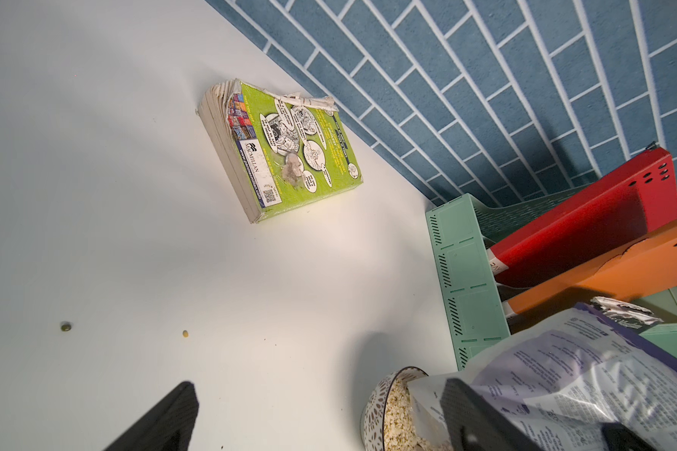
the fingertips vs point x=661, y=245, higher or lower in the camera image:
Lower.
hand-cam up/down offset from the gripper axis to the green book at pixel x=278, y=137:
Up by 5 cm.
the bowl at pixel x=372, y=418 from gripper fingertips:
19 cm.
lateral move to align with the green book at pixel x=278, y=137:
Left by 4 cm.
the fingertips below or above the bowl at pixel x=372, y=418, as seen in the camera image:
Above.
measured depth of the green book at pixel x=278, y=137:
27 cm.
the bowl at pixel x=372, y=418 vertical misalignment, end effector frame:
Down by 17 cm.
